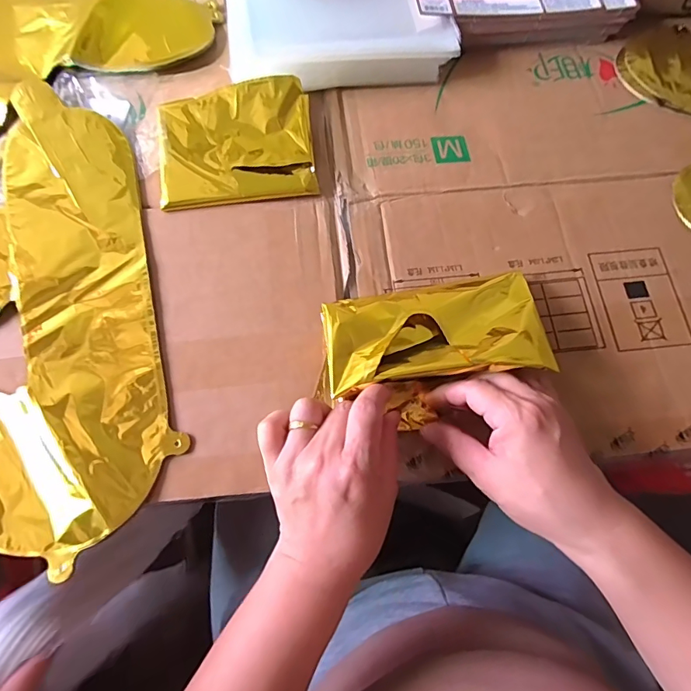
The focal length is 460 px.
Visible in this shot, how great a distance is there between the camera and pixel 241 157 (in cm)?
42.1

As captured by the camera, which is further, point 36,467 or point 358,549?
point 36,467

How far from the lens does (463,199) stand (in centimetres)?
41.9

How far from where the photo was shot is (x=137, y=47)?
47.7cm

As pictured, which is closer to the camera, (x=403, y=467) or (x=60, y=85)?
(x=403, y=467)

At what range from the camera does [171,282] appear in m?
0.384

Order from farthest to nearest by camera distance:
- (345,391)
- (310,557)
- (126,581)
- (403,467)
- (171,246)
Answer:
(126,581) > (171,246) > (403,467) > (345,391) > (310,557)

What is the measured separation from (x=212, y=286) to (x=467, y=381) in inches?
8.70

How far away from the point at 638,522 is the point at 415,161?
34.0 centimetres

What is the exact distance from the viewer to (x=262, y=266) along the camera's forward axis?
393 mm

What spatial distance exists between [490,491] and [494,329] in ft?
0.364

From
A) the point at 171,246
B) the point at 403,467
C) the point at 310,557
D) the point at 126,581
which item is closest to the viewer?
the point at 310,557

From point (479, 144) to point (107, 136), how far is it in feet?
1.163

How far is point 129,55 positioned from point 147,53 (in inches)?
0.72

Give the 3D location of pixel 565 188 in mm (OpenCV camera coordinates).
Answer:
(205, -146, 426)

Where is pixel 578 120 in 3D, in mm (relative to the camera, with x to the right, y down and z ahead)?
(234, -226, 460)

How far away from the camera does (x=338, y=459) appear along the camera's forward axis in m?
0.273

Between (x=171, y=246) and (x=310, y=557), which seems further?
(x=171, y=246)

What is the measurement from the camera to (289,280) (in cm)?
38.9

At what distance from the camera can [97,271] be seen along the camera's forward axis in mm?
386

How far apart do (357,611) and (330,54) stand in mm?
534

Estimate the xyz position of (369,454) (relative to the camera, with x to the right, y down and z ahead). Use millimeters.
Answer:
(15, 65, 272)

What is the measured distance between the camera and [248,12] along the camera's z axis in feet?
1.533
